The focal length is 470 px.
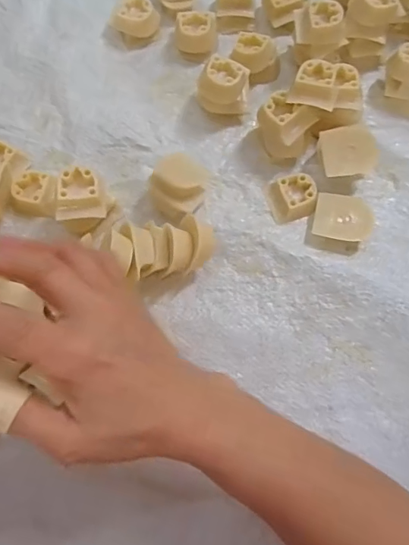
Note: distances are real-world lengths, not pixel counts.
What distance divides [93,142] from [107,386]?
25.5cm

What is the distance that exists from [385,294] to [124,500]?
0.799ft

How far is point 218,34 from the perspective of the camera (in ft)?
1.482

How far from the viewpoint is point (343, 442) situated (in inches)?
13.60

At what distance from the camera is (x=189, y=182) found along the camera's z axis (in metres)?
0.381

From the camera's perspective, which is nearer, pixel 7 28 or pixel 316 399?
pixel 316 399

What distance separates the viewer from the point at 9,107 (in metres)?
0.429

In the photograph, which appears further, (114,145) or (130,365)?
(114,145)

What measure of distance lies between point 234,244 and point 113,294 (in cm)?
15.6

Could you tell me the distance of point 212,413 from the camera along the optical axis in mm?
248

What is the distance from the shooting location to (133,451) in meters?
0.239

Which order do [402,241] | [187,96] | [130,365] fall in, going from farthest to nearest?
[187,96] > [402,241] > [130,365]

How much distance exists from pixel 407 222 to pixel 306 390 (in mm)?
165

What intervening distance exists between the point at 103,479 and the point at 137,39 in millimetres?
389

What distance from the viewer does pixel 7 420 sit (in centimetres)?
22.3

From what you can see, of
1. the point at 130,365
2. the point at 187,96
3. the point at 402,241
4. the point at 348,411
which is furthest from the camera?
the point at 187,96

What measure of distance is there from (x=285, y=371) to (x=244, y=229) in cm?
11.6

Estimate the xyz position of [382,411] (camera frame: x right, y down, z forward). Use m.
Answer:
(0.130, 0.099, 0.351)

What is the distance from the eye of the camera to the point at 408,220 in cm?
39.4

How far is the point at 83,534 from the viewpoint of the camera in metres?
0.333

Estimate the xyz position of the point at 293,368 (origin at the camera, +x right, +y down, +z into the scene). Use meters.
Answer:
(0.067, 0.071, 0.364)

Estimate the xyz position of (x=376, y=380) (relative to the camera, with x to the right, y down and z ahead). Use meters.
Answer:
(0.129, 0.078, 0.358)

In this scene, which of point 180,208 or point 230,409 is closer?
point 230,409
